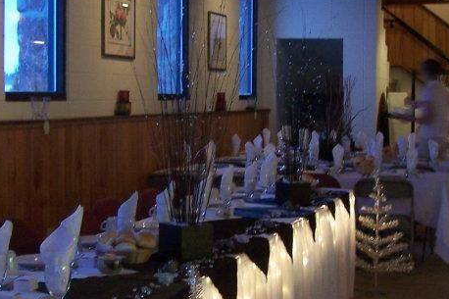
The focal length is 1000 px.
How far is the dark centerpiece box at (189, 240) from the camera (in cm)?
412.9
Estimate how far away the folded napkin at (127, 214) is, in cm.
445.7
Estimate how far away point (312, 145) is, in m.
8.703
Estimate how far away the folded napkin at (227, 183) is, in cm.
564.8
